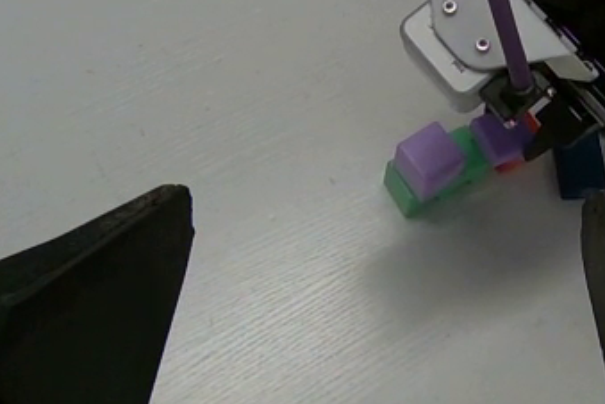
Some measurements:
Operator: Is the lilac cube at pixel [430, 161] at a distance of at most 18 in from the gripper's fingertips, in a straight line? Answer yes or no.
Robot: Yes
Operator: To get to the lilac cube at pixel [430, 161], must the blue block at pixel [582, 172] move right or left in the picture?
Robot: left
